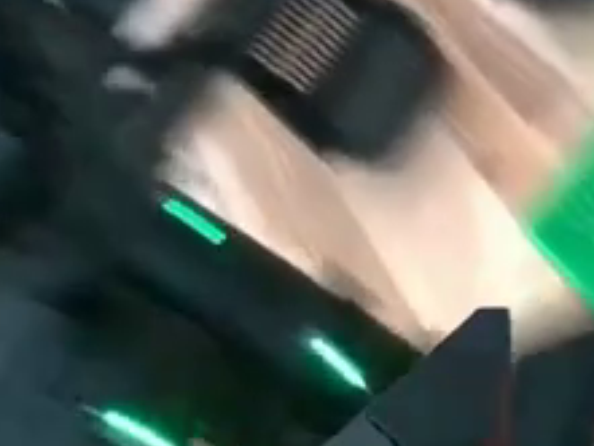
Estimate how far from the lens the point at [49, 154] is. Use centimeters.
The estimated depth of the point at [49, 154] from the camera is 24.3 cm.
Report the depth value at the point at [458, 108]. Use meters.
From where the picture was taken, the point at [458, 108] is about 0.580 m away.
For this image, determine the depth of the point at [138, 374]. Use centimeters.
The estimated depth of the point at [138, 374] from the camera is 22.1 cm.
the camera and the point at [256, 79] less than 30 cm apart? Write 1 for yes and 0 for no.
0
